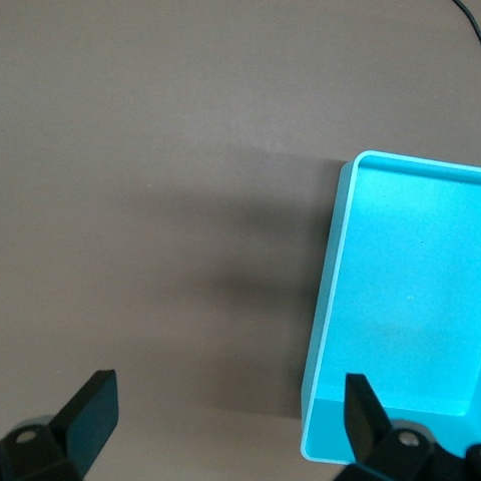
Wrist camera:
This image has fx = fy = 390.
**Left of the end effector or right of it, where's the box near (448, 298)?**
Right.

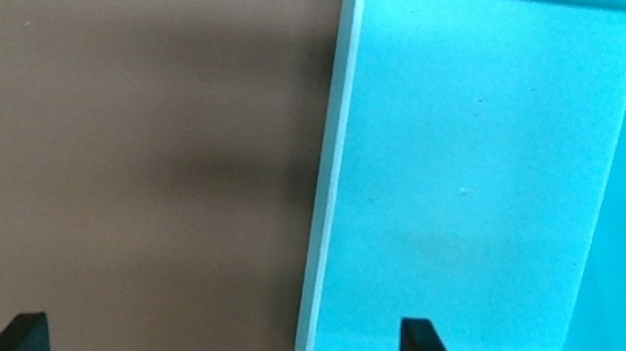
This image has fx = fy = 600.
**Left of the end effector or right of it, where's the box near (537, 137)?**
Right.

